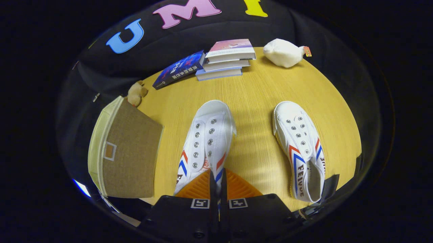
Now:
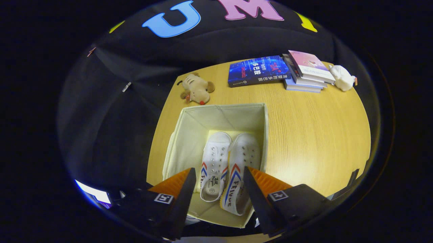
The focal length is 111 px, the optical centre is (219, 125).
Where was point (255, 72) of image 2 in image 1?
[171, 71]
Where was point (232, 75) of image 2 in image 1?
[158, 79]
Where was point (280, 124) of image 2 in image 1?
[178, 116]
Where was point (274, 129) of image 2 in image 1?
[171, 121]
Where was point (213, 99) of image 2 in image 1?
[143, 102]
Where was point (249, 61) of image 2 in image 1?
[177, 62]
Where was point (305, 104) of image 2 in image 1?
[214, 91]
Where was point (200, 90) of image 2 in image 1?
[133, 96]
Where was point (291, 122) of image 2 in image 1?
[189, 112]
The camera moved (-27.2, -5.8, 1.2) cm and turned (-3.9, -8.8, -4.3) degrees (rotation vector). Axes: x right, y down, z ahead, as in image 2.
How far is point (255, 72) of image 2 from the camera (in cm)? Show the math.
Same point in image 1: (171, 71)
Lens distortion: too large to triangulate
Depth by eye ≈ 39.2 cm
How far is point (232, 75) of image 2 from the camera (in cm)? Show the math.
Same point in image 1: (158, 79)
Lens distortion: too large to triangulate
Depth by eye ≈ 44.6 cm
